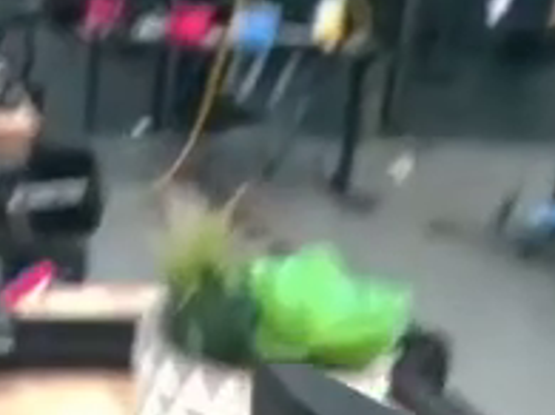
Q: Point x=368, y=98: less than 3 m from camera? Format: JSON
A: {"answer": false}
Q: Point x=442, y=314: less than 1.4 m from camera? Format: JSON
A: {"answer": false}
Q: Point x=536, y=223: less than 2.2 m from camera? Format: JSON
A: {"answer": false}
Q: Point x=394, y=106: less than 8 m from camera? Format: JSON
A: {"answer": true}
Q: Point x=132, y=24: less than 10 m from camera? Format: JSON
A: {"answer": true}
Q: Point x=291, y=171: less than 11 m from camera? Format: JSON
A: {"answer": true}
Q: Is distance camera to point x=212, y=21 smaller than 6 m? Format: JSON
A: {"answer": true}
